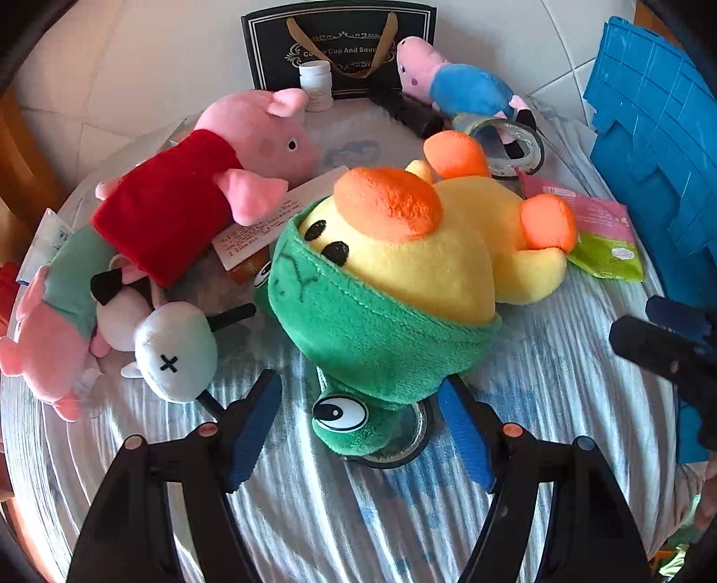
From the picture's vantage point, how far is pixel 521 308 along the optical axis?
0.189 metres

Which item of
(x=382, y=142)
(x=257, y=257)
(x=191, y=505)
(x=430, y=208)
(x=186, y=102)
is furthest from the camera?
(x=186, y=102)

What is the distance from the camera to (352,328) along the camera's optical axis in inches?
4.16

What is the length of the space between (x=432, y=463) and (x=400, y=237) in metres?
0.133

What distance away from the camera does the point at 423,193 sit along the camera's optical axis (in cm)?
9.7

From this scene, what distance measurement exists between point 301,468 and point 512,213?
0.623 ft

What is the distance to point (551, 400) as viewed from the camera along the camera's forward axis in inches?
6.07

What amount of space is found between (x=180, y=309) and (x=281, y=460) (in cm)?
10.9

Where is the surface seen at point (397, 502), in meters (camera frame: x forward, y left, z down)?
(0.133, -0.025, 0.121)

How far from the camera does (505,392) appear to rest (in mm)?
161

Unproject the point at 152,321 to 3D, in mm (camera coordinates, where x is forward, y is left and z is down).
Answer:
(124, 115, 11)

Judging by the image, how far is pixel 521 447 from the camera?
62 mm

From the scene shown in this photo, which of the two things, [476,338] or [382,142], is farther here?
[382,142]

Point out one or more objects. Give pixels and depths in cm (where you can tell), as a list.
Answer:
- tape ring (407, 452)
- blue plastic crate (649, 134)
- white bottle (317, 85): 29.6 cm
- yellow duck plush (425, 250): 10.1 cm
- red dress (180, 202)
- black gift bag (340, 39)

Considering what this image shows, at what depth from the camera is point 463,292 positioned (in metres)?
0.102

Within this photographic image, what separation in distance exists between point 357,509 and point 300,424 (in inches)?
2.58

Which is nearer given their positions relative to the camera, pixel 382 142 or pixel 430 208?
pixel 430 208

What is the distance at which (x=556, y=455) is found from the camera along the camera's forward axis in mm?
60
